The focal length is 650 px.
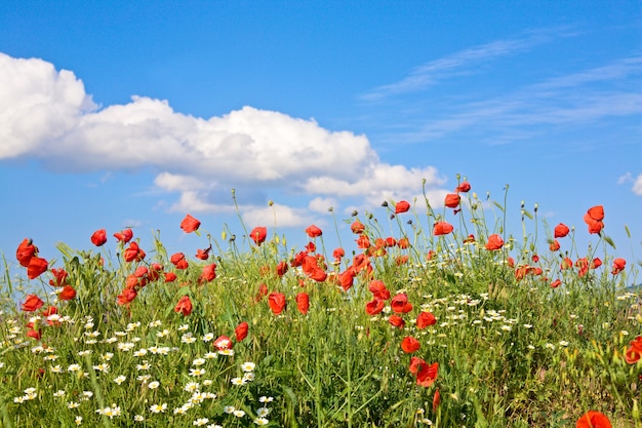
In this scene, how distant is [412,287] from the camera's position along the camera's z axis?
5680 mm

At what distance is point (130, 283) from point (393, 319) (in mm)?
1890

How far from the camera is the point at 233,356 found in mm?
3512

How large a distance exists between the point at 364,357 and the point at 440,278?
2.07 m

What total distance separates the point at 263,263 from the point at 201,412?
3.13 meters

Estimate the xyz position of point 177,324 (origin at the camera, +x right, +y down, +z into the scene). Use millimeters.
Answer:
(-889, 688, 4066)

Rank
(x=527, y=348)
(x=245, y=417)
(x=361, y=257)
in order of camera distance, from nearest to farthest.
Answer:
(x=245, y=417), (x=527, y=348), (x=361, y=257)

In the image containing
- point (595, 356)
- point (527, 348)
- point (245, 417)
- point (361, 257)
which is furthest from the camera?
point (361, 257)

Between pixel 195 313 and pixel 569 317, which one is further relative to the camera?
pixel 569 317

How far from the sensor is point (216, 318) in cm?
434

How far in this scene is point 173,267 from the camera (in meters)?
6.27

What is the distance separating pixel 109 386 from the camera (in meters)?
3.62

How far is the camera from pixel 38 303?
4219 millimetres

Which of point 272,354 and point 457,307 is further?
point 457,307

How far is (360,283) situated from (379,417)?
2047mm

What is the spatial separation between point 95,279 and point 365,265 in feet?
6.94

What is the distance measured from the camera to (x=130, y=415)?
3.33m

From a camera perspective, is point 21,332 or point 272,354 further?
point 21,332

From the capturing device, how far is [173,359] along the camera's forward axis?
141 inches

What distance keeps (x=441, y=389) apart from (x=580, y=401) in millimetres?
1417

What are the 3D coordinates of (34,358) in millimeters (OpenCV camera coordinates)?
(-1718, 867, 3924)

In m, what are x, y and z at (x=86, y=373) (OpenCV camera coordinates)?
(-1.30, 0.88, 3.63)

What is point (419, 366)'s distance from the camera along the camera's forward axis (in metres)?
3.25
